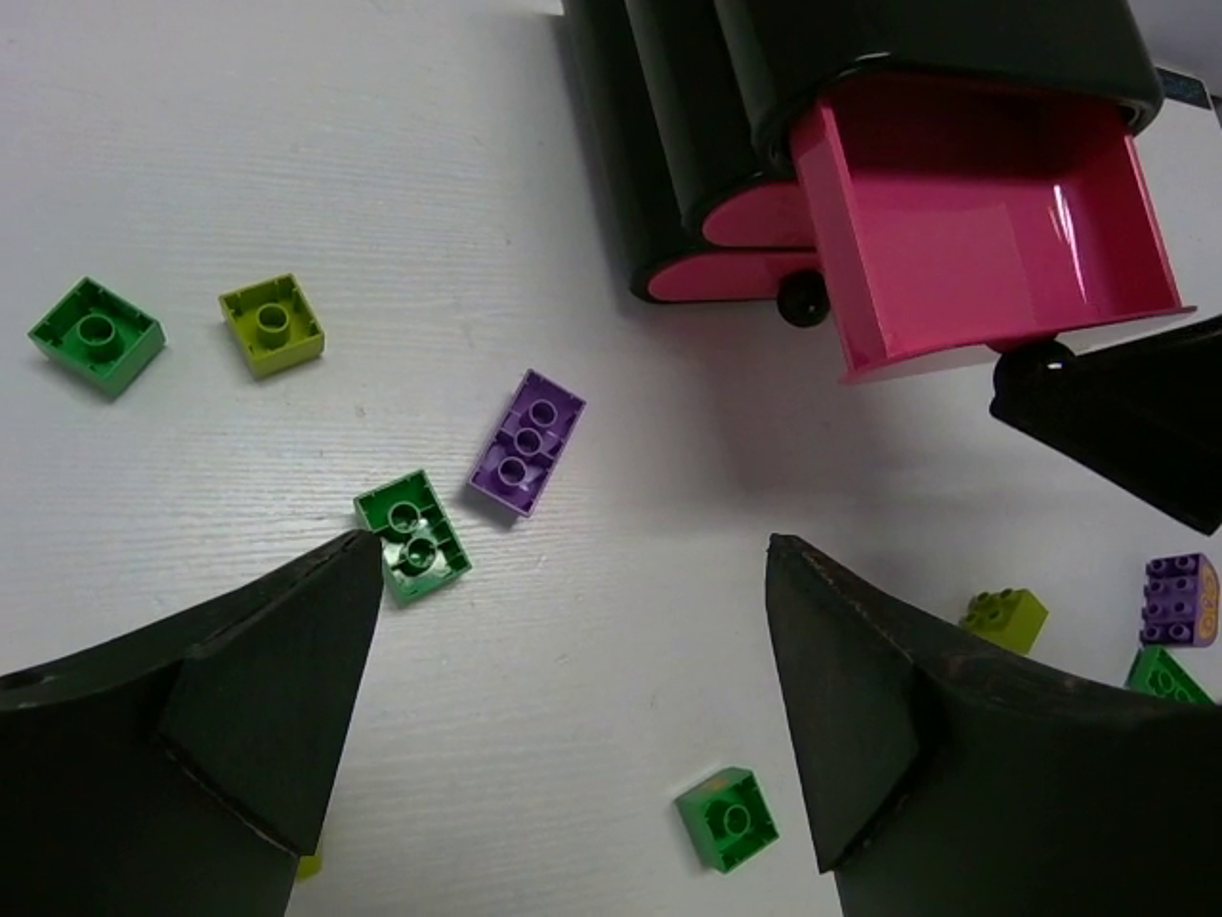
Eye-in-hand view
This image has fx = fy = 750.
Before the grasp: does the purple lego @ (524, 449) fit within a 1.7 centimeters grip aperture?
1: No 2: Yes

1

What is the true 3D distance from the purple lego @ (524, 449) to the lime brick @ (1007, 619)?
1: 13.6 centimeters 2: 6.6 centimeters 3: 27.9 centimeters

3

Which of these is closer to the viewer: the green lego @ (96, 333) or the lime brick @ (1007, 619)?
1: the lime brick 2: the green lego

2

